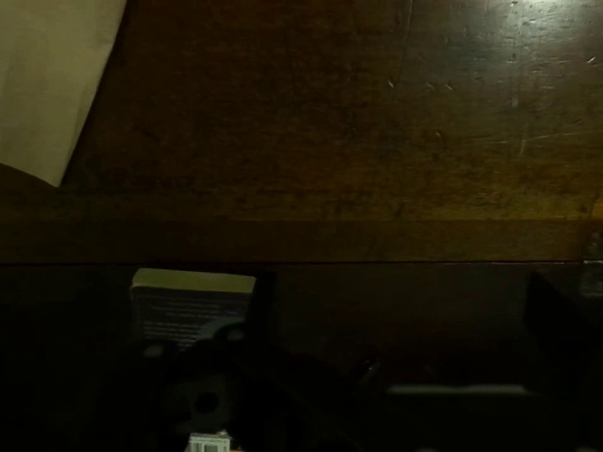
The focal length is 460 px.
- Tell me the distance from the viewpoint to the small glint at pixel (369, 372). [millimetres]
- 434 millimetres
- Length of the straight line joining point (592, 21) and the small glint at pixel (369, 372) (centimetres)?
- 33.8 centimetres
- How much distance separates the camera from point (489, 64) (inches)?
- 13.2 inches
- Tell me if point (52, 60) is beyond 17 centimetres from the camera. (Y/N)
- Y
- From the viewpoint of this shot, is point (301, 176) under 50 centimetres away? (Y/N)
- Y
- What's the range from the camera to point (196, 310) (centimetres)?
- 38.5 centimetres
